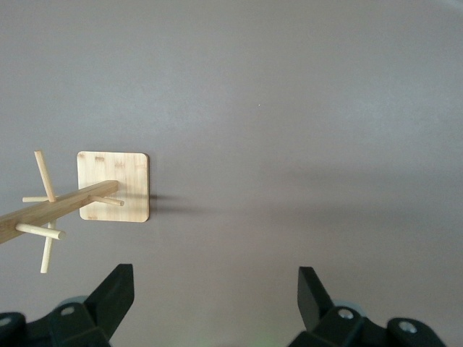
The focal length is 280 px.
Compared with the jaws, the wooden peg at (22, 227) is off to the left.
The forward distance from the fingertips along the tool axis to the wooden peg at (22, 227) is 0.17 meters.
